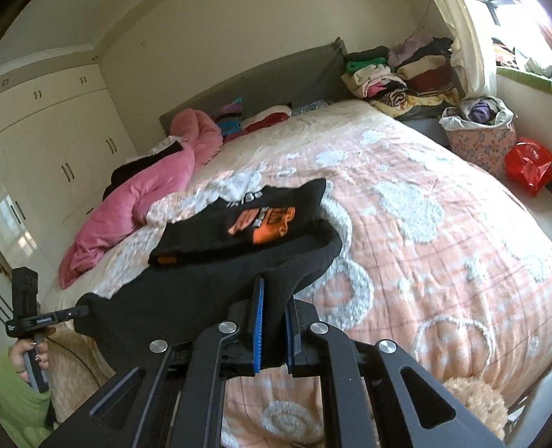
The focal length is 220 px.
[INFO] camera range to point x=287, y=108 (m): 1.85
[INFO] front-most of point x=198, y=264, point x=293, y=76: point x=198, y=264
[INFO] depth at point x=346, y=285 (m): 0.24
